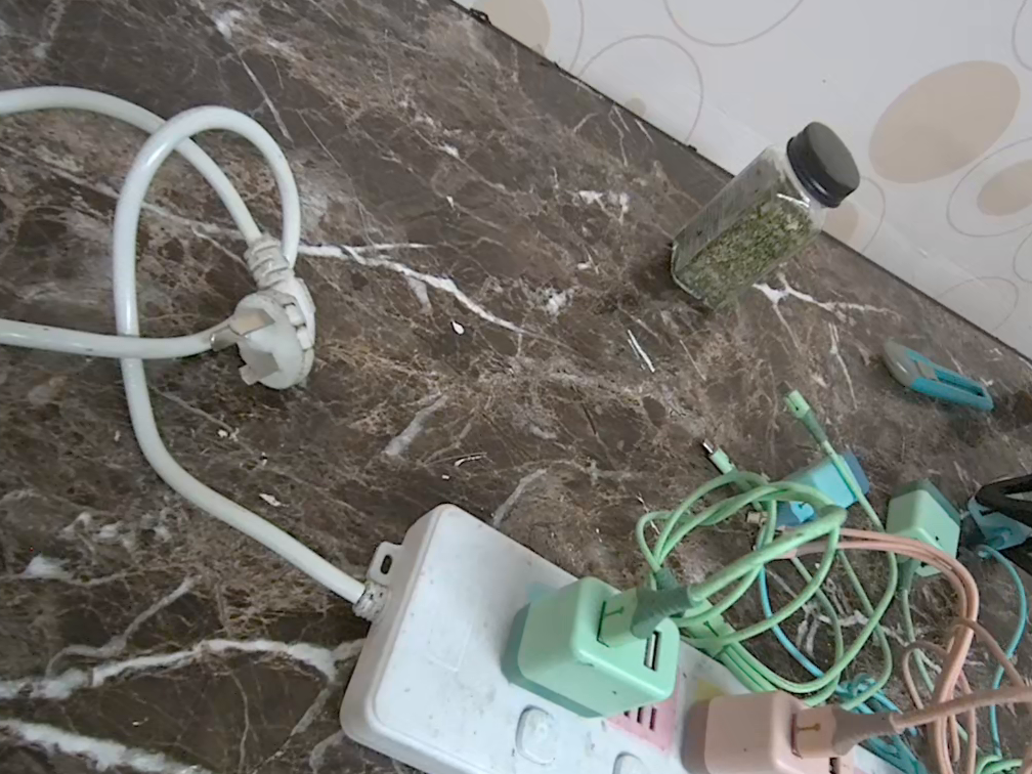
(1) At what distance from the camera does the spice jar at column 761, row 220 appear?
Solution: 385 millimetres.
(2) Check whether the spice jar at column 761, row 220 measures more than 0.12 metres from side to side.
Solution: No.
